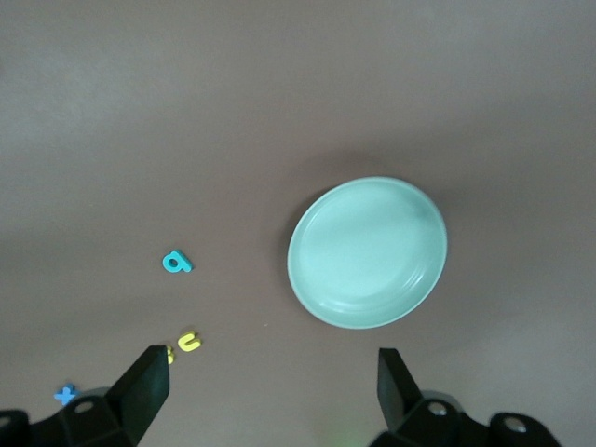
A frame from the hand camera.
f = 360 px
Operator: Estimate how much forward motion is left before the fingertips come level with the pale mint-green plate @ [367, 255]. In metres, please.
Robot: 0.295 m
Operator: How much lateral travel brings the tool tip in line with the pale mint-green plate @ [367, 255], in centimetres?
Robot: right: 9.9 cm
